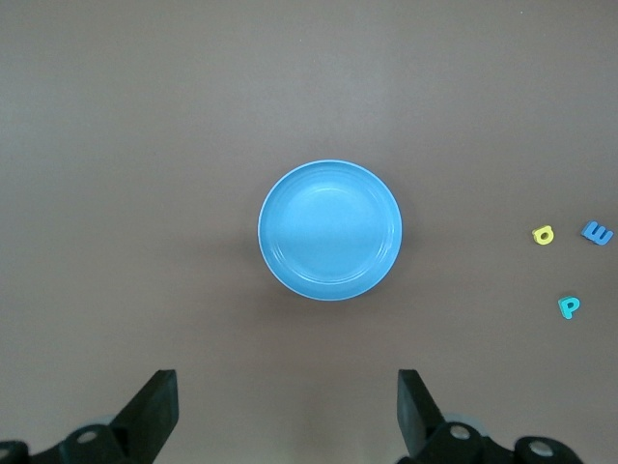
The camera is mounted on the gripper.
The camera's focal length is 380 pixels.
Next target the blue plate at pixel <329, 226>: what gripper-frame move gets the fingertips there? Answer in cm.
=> 3.5 cm right, then 4.3 cm up, then 37.1 cm forward.
